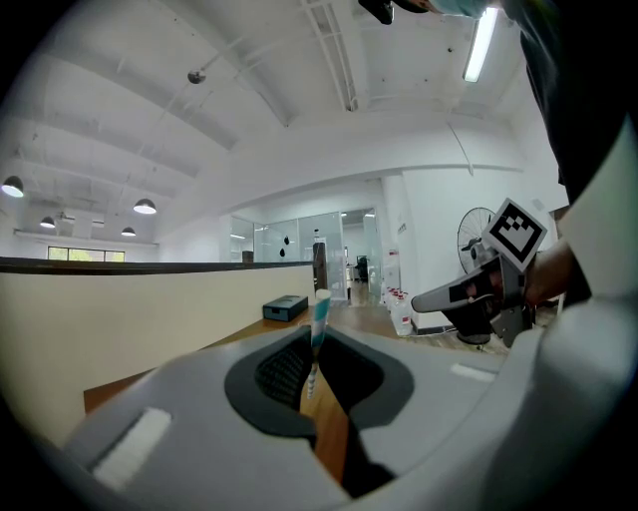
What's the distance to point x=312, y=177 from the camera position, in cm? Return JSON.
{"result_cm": 204.4}
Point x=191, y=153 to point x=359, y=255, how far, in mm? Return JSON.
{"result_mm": 5346}
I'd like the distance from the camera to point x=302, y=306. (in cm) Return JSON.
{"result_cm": 78.7}
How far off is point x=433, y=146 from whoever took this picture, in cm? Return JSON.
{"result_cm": 150.0}
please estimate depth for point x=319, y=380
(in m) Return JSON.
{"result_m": 0.277}
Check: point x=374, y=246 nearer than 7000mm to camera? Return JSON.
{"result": true}
